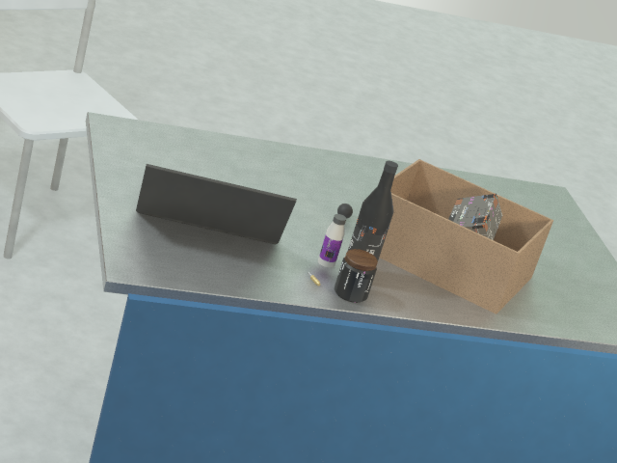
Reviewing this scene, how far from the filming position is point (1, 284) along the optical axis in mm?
4529

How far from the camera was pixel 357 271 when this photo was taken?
10.788 ft

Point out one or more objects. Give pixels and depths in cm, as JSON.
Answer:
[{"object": "laptop", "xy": [214, 204], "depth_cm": 335.6}, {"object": "bottle", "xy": [333, 241], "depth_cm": 341.4}]

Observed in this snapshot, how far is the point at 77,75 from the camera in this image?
4922 millimetres

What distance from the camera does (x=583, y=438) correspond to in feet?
10.29

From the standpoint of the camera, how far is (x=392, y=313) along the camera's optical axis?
3335 millimetres

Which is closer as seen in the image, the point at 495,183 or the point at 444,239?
the point at 444,239

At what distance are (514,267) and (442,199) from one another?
0.38 m

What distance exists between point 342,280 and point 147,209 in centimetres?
49.7

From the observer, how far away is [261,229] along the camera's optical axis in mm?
3425

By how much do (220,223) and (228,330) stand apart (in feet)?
2.09

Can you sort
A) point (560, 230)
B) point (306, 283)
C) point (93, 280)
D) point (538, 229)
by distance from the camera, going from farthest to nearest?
1. point (93, 280)
2. point (560, 230)
3. point (538, 229)
4. point (306, 283)

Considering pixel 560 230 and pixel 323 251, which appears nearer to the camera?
pixel 323 251

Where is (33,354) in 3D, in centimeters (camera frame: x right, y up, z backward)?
(-80.5, -36.0, -424.3)

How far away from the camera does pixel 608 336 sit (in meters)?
3.51

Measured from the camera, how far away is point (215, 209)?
3.38m

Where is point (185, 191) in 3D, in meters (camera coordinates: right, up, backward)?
(-0.281, 0.092, -3.321)

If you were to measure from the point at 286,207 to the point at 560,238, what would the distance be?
95.4 cm
